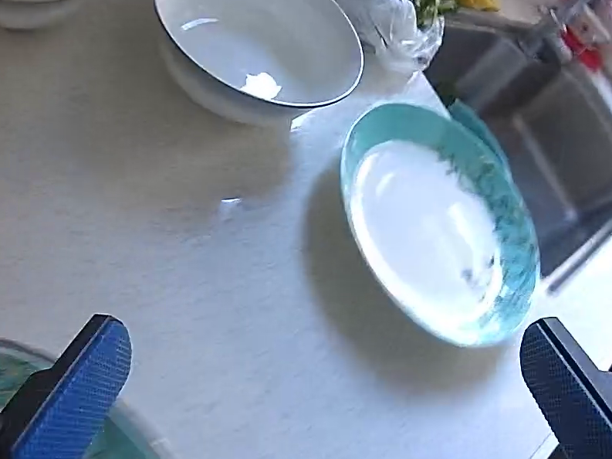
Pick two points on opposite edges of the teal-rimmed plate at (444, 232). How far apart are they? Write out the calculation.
Actual size ≈ 22.1 cm
Edge pixels: (379, 106), (502, 340)
Apparent size = √((502 − 379)² + (340 − 106)²) = 264 px
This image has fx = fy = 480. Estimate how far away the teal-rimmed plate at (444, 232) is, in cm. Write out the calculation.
Depth = focal length × actual size / apparent size = 480 × 22.1 / 264 = 40.2 cm
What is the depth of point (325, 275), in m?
0.315
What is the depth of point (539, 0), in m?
1.012
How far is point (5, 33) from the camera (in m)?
0.262
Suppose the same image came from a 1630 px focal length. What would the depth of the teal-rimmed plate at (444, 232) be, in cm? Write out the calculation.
Depth = focal length × actual size / apparent size = 1630 × 22.1 / 264 = 136.5 cm
